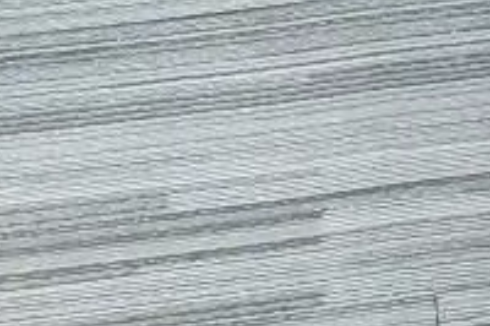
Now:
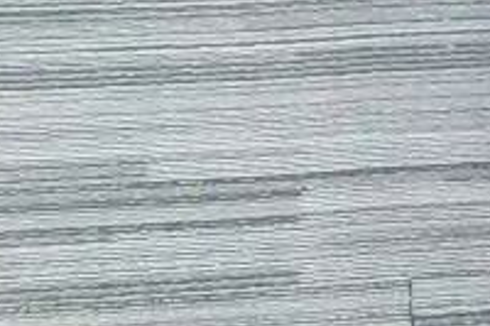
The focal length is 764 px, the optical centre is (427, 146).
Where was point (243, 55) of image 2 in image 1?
[256, 80]
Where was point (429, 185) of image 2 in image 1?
[448, 197]
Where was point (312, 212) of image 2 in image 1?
[333, 231]
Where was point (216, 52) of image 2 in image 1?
[229, 80]
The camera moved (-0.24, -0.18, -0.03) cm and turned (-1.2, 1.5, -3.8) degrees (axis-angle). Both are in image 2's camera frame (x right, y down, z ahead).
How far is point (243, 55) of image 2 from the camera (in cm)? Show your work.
Match in image 1: (256, 80)
Lens distortion: small
Without the rotation = (256, 80) rotated by (1.2, -1.5, 3.8) degrees = (240, 51)
Parallax in y = 51 - 55 = -4 px, too small to triangulate
Depth ~ 57.6 cm
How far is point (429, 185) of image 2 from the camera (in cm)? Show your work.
Match in image 1: (448, 197)
Lens distortion: small
Without the rotation = (448, 197) rotated by (1.2, -1.5, 3.8) degrees = (425, 182)
Parallax in x = 425 - 429 = -4 px, too small to triangulate
Depth ~ 52.8 cm
